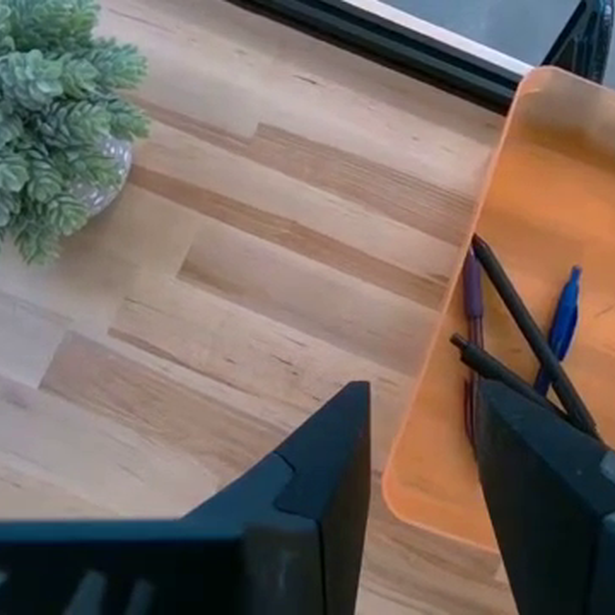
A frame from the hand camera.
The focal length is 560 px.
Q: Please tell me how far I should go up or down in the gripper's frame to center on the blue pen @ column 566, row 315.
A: down by 6.8 cm
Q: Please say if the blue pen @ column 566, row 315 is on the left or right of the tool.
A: right
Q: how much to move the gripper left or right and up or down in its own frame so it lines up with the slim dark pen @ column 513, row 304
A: right by 7.0 cm; down by 6.0 cm
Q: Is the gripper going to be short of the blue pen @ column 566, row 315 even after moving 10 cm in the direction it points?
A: yes
